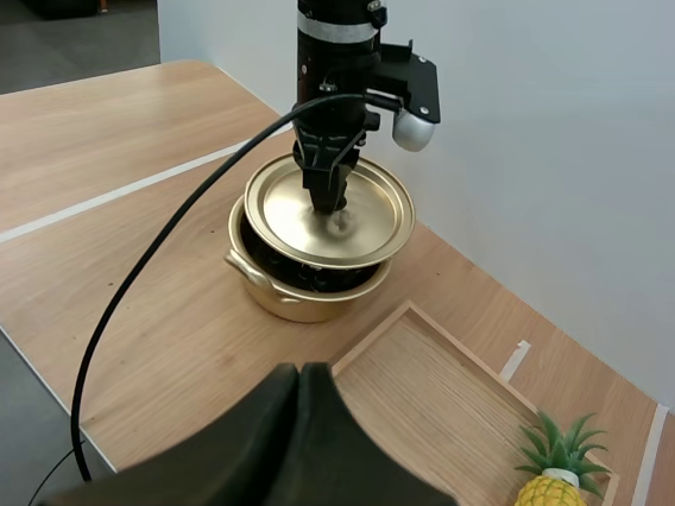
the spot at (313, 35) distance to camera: 31.5cm
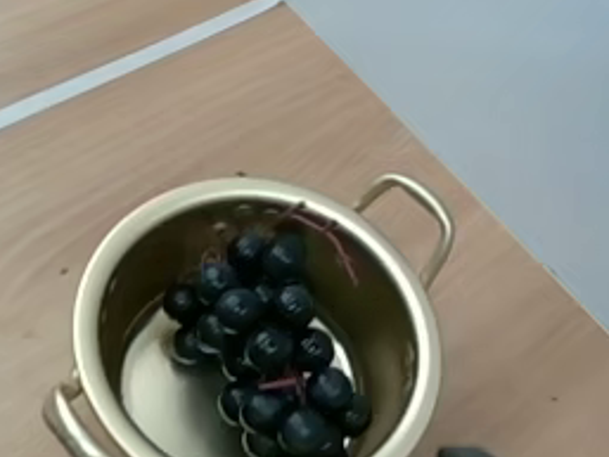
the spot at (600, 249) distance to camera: 51.4cm
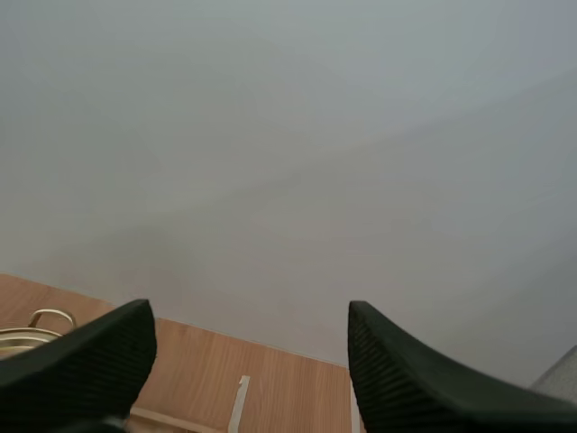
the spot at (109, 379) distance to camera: 8.8cm
